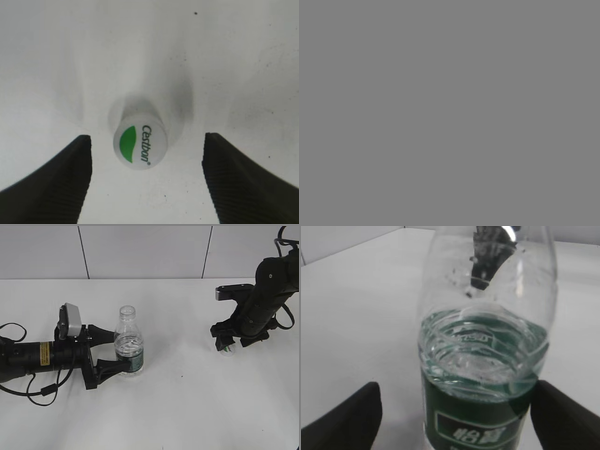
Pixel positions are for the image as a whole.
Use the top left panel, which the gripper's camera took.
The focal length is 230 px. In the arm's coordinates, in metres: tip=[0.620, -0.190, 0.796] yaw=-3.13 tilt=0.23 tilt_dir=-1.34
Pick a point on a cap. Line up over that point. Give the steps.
Cap: at (140, 142)
Spot straight below the gripper: (148, 147)
Error right in the picture ≈ -0.004 m
Error up in the picture ≈ 0.003 m
Picture right, in the arm's axes = (cos(yaw), sin(yaw)) = (cos(-3.13), sin(-3.13)) = (-1.000, -0.012)
Picture up, in the arm's axes = (-sin(yaw), cos(yaw)) = (0.012, -1.000)
Move = error right × picture right + error up × picture up = -0.004 × (-1.000, -0.012) + 0.003 × (0.012, -1.000) = (0.004, -0.003) m
Goal = tip + move = (0.620, -0.190) + (0.004, -0.003) = (0.624, -0.193) m
Length of the move = √(0.004² + (-0.003)²) = 0.005 m
Lined up before the move (within 0.02 m)? 0.005 < 0.02, so yes
